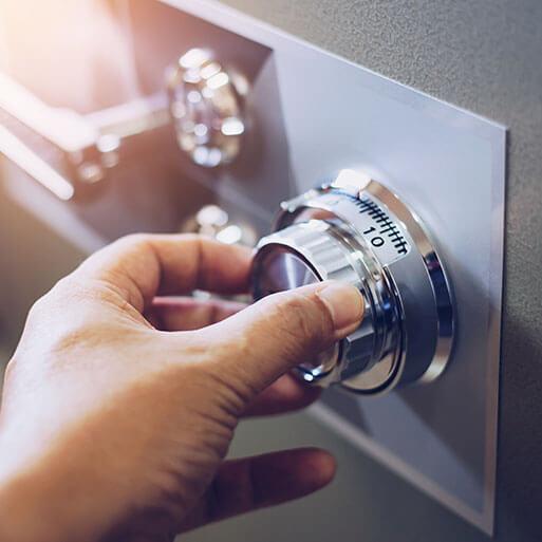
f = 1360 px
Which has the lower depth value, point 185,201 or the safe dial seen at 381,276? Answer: It looks like the safe dial seen at 381,276 is nearer.
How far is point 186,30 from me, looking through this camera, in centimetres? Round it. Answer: Somewhere near 54 centimetres.
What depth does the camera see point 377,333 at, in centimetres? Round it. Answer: Point 377,333 sits about 49 centimetres away.
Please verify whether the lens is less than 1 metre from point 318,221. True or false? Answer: true
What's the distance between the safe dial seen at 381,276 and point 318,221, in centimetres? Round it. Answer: Straight line: 3 centimetres.
